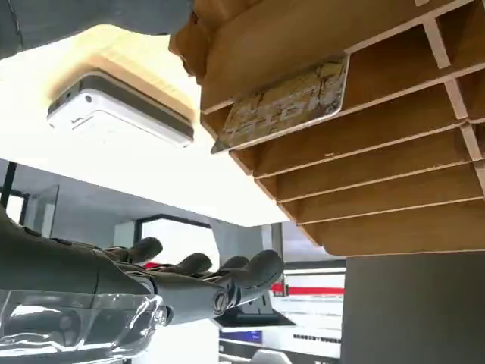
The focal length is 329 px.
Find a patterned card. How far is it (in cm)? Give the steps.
Position in the image: (283, 106)
Endpoints: (217, 138), (346, 80)
Size in pixels = sqrt((346 - 217)^2 + (138 - 80)^2) = 141 px
Real size ≈ 5.4 cm
Distance from the camera = focal length * real size / size in pixels = 329 * 5.4 / 141 = 12.6 cm
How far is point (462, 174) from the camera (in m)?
0.15
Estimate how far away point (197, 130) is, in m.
0.34
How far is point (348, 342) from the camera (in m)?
0.27
